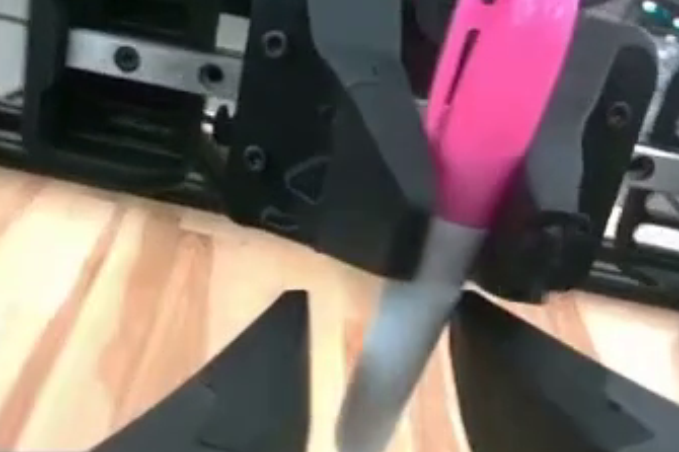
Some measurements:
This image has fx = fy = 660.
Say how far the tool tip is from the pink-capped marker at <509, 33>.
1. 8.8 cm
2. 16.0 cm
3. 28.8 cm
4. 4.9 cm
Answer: 4
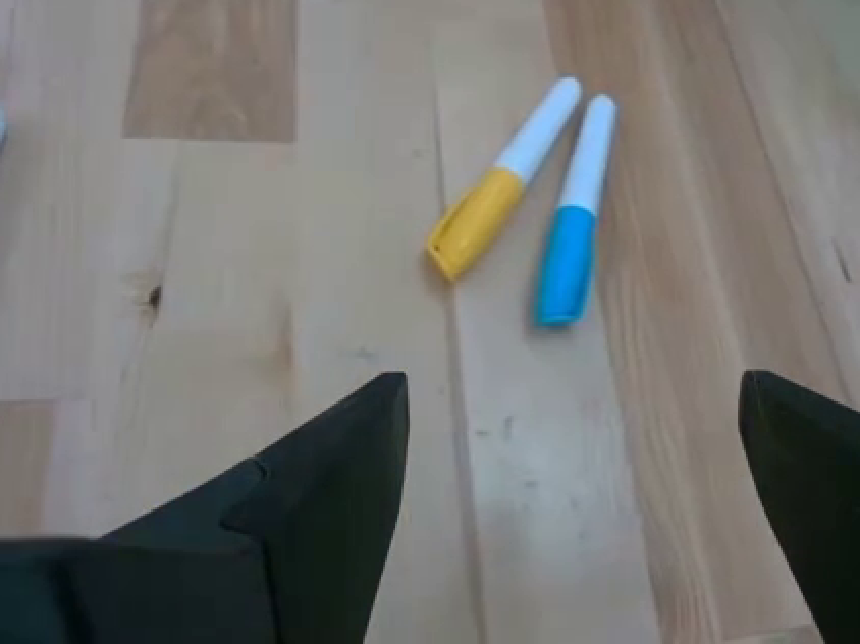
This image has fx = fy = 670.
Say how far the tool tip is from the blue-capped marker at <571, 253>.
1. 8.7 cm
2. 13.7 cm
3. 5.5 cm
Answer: 1
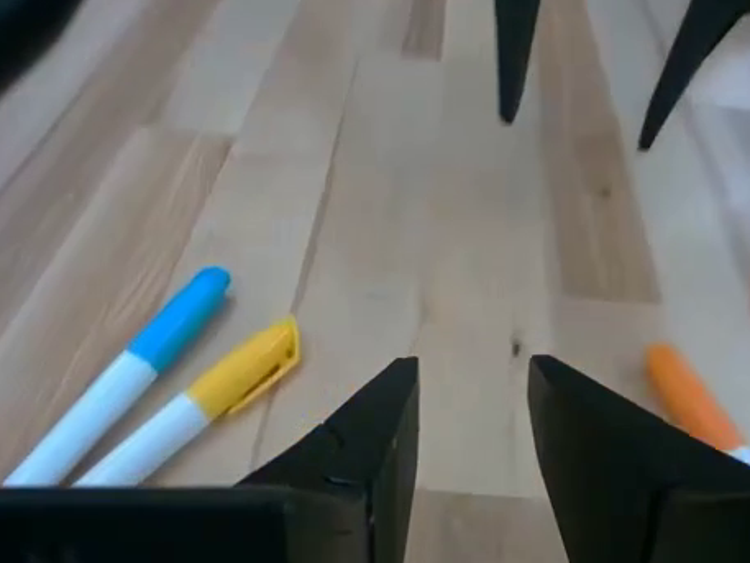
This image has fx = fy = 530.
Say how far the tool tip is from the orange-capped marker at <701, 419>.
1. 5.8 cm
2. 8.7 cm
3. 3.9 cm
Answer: 2
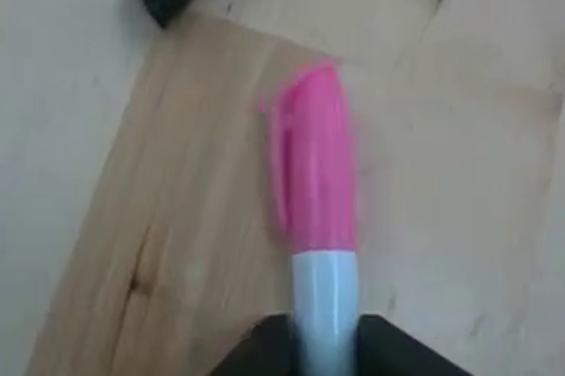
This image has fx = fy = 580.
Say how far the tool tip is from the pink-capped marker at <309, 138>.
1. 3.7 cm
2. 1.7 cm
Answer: 1
